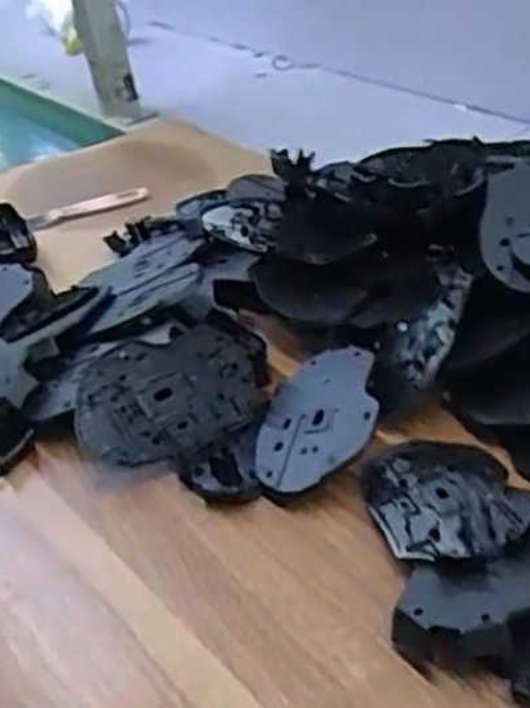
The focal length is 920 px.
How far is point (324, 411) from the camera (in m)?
0.528
